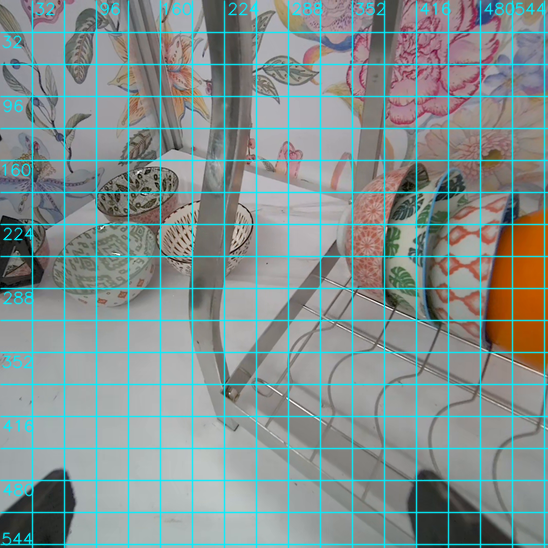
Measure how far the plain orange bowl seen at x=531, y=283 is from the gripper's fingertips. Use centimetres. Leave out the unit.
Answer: 23.7
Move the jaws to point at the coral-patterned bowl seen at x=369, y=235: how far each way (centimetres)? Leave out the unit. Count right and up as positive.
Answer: (10.8, 0.2)
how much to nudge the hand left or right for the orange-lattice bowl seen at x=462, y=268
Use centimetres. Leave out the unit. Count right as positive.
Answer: 16.0
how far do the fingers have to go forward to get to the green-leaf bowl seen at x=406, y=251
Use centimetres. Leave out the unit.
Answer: 18.2
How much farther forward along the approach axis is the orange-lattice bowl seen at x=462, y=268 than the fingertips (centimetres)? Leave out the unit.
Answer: 16.0
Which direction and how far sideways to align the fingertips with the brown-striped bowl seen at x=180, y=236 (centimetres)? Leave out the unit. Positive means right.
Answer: -6.8
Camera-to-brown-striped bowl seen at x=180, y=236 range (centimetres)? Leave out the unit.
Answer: 43.7
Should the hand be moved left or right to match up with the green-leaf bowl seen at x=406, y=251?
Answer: right
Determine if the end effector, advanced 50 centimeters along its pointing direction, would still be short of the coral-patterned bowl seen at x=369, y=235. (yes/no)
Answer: no
